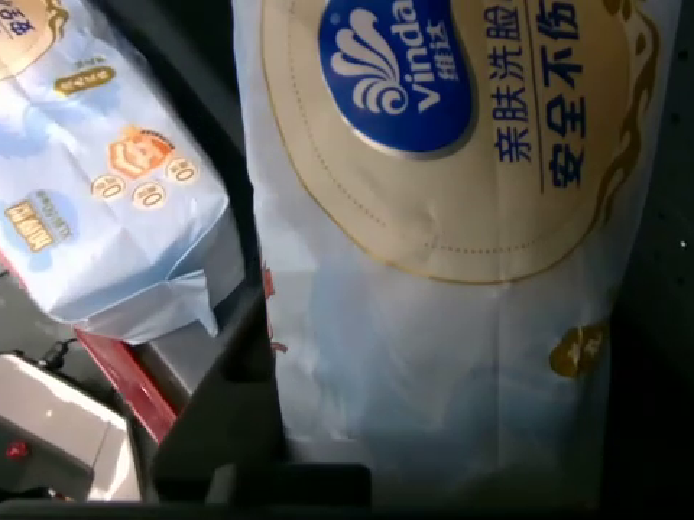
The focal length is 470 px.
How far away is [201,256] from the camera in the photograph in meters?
0.18

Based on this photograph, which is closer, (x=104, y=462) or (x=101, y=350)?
(x=101, y=350)

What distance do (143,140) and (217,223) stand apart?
4.0 cm

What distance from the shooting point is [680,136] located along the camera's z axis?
0.848ft

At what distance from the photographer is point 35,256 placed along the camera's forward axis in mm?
160

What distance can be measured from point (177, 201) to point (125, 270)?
1.16 inches

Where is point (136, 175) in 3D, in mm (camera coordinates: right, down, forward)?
(-74, -30, 173)

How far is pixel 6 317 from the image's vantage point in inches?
43.53

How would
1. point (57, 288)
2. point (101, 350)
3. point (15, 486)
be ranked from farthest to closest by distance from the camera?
point (15, 486)
point (101, 350)
point (57, 288)

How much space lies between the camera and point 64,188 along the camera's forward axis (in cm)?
16.9

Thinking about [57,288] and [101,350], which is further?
[101,350]

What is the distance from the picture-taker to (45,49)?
7.11 inches

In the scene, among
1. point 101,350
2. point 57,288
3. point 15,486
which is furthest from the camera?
point 15,486

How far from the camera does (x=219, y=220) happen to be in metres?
0.18

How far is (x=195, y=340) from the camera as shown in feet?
0.86

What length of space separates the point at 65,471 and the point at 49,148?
2.886ft

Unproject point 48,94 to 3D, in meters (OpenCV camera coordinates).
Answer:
(-0.106, -0.059, 0.177)

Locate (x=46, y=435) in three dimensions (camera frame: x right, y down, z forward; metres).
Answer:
(-0.516, 0.304, 0.857)

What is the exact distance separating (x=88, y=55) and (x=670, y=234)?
335 millimetres

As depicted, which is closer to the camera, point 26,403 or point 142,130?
point 142,130

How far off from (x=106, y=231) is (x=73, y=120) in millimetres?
46

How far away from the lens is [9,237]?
0.532 ft

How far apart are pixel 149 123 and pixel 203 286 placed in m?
0.06
